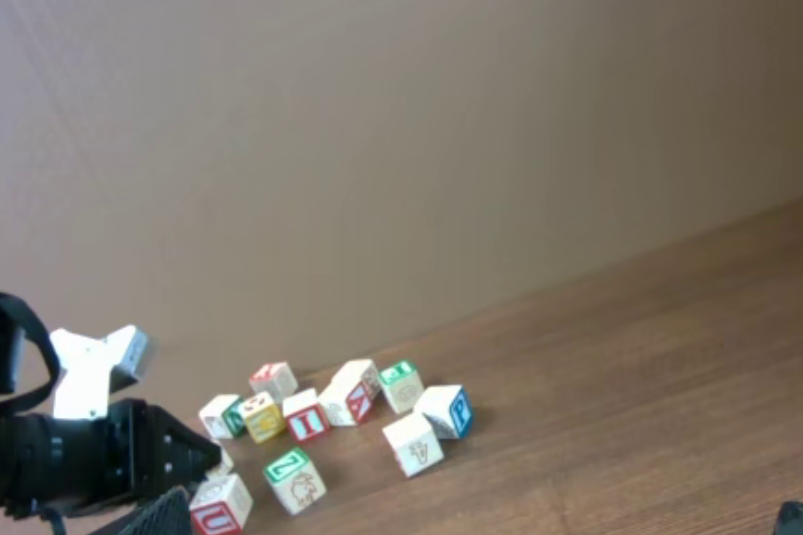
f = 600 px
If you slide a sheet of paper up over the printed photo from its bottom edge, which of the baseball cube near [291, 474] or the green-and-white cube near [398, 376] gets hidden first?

the baseball cube

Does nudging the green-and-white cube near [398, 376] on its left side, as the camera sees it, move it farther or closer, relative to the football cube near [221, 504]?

farther

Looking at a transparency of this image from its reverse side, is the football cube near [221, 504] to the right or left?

right

